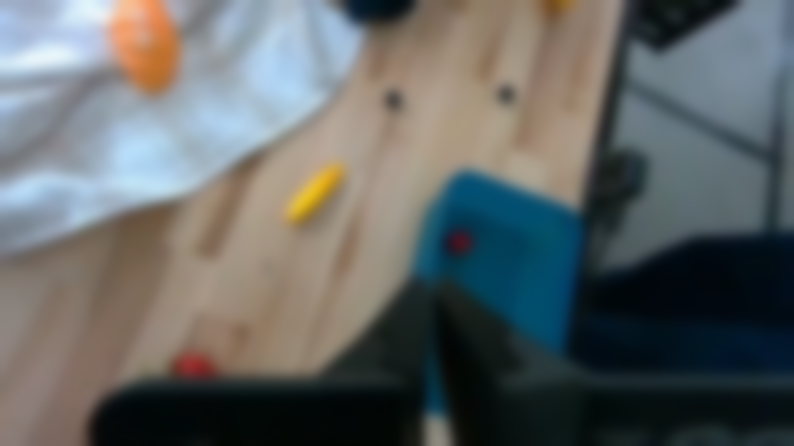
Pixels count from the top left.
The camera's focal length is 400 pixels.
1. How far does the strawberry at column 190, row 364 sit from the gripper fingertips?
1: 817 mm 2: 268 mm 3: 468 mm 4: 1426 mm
2
